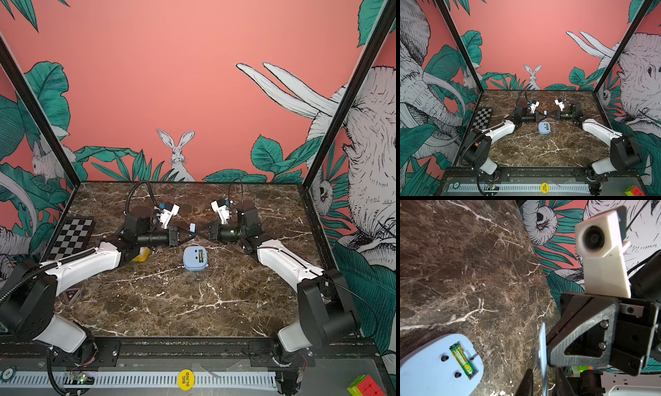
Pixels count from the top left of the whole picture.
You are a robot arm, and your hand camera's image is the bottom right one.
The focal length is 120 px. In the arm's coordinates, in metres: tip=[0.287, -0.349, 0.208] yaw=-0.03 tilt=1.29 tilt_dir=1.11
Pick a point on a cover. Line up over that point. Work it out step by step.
Cover: at (543, 350)
Going straight down, the gripper lands at: (451, 382)
Offset right in the picture ~ -0.017 m (as if seen from straight overhead; perspective puts the point's pixel right of the landing spot)
Offset up in the picture ~ 0.011 m
Picture right, in the arm's axes = (cos(yaw), sin(yaw)) = (cos(-0.03), sin(-0.03)) = (1.000, -0.030)
Picture up, in the arm's axes = (-sin(yaw), cos(yaw)) = (0.030, 1.000)
Move = offset right * picture right + offset up * picture up = -0.017 * (1.000, -0.030) + 0.011 * (0.030, 1.000) = (-0.017, 0.012) m
New position = tip + move = (0.287, -0.349) + (-0.017, 0.012) = (0.270, -0.337) m
Length of the move = sqrt((-0.017)**2 + 0.012**2) = 0.021 m
Already lined up (within 0.02 m)? 0.021 >= 0.02, so no
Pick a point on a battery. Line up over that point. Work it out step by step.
Battery: at (463, 359)
Going straight down, the gripper lands at: (451, 382)
Offset right in the picture ~ 0.005 m
Offset up in the picture ~ 0.029 m
Picture right, in the arm's axes = (cos(yaw), sin(yaw)) = (cos(-0.03), sin(-0.03)) = (1.000, -0.030)
Picture up, in the arm's axes = (-sin(yaw), cos(yaw)) = (0.030, 1.000)
Move = offset right * picture right + offset up * picture up = 0.005 * (1.000, -0.030) + 0.029 * (0.030, 1.000) = (0.006, 0.029) m
New position = tip + move = (0.287, -0.349) + (0.006, 0.029) = (0.293, -0.320) m
Length of the move = sqrt(0.006**2 + 0.029**2) = 0.030 m
Already lined up (within 0.02 m)? 0.030 >= 0.02, so no
